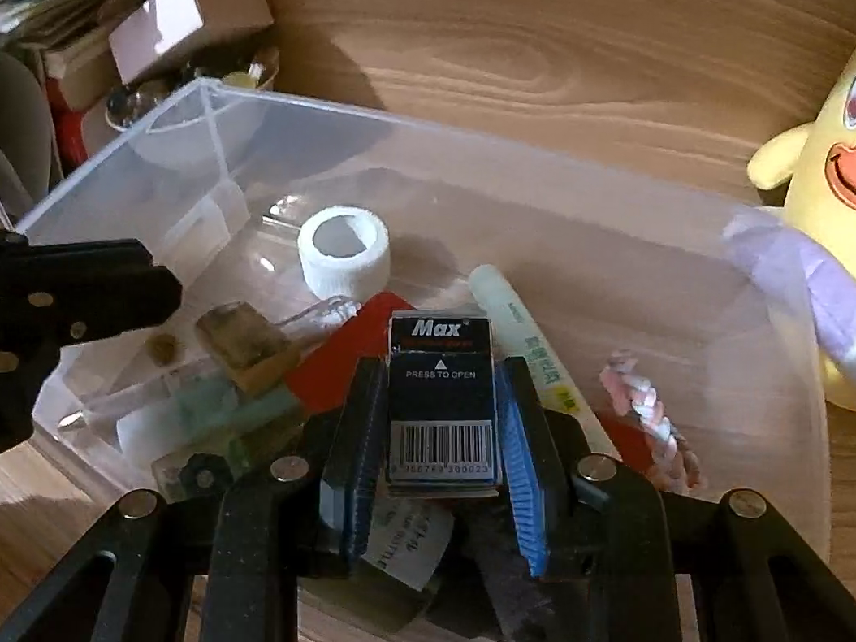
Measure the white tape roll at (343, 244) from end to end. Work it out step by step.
Real size ~ 3.7 cm
Endpoints: (299, 253), (389, 253)
Size in the image = 389 - 299 = 90 px
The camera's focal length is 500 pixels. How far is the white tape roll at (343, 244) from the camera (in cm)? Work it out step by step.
Distance = focal length * real size / size in the image = 500 * 3.7 / 90 = 20.6 cm
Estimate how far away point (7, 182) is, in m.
0.216
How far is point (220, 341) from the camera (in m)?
0.166
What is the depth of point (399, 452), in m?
0.112
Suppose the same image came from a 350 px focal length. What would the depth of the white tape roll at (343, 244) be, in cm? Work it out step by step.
Distance = focal length * real size / size in the image = 350 * 3.7 / 90 = 14.4 cm
